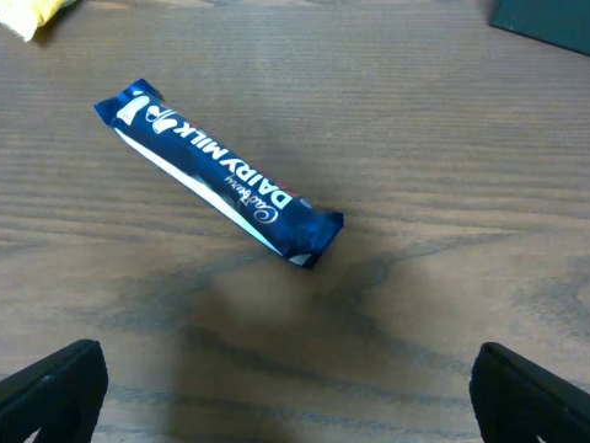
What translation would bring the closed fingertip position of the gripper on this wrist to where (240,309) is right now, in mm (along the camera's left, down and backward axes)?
(24, 9, -101)

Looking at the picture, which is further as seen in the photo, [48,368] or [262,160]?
[262,160]

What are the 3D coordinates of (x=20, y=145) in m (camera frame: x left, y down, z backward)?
(0.163, -0.045, -0.230)

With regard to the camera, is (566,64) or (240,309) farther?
(566,64)

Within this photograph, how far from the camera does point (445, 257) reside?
209mm

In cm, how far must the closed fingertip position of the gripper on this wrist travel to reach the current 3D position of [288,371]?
9.6

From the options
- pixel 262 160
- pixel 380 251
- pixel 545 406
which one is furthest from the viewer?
pixel 262 160

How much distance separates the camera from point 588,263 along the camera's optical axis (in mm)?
210

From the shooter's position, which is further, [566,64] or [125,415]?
[566,64]

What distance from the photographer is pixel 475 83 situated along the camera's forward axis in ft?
0.847

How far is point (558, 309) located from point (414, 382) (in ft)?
0.273

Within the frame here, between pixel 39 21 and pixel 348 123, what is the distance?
0.681ft

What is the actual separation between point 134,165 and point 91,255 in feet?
0.184

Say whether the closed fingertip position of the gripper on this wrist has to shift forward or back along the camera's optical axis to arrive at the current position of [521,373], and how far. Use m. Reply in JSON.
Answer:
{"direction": "back", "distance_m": 0.017}

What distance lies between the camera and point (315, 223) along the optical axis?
19.3 centimetres

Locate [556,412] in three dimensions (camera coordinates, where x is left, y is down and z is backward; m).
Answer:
(-0.044, 0.032, -0.068)

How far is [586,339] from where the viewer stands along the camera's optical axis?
194 mm

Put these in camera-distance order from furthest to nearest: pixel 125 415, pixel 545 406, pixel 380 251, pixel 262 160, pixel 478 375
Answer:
pixel 262 160, pixel 380 251, pixel 125 415, pixel 478 375, pixel 545 406

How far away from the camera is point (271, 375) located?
7.23 inches

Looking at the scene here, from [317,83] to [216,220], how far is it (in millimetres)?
112

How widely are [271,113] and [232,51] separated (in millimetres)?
58

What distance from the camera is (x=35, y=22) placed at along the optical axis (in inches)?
9.73

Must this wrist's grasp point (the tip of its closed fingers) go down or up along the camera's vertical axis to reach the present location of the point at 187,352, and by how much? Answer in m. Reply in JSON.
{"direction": "down", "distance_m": 0.028}

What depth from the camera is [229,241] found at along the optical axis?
210mm

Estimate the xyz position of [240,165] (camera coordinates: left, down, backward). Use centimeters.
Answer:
(2.8, -2.8, -19.9)

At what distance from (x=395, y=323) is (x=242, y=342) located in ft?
0.244

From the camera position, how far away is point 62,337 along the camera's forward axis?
18.8 cm
